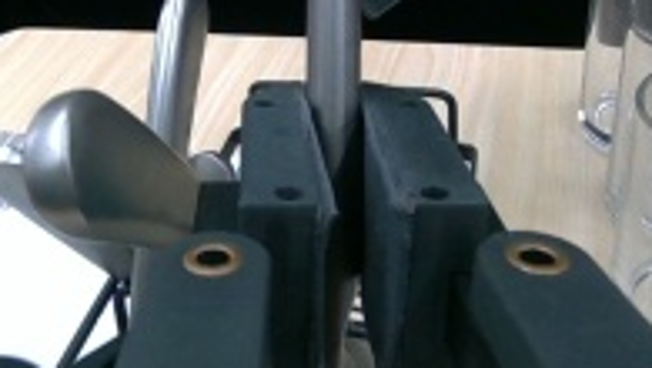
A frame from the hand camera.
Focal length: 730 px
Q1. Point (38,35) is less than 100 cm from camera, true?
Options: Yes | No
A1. Yes

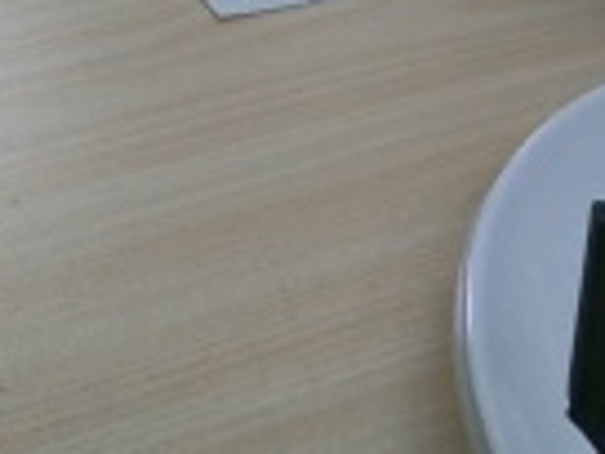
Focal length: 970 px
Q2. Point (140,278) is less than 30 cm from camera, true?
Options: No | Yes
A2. Yes

